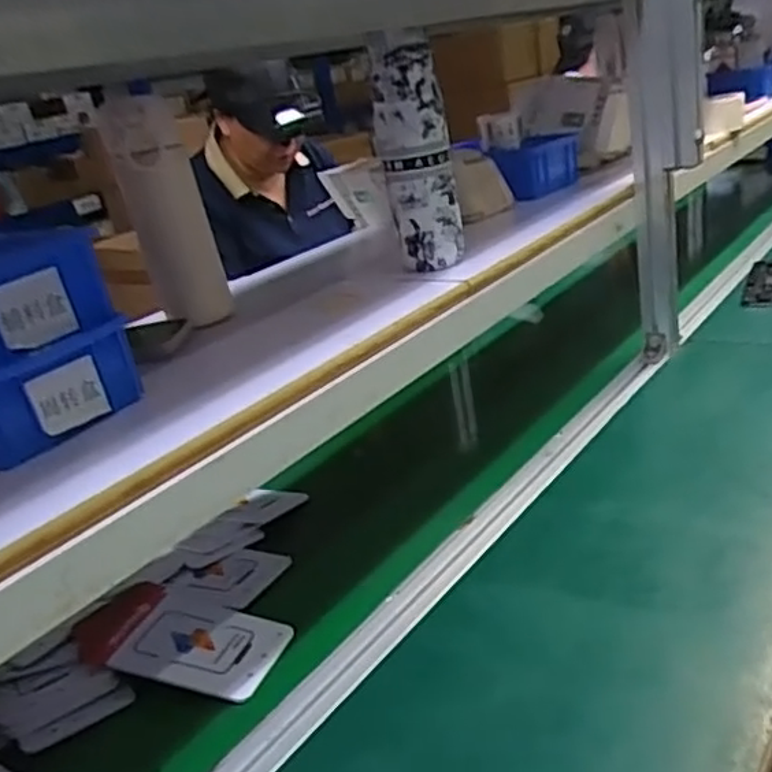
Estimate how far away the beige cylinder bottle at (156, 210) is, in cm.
68.5
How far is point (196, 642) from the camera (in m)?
0.663
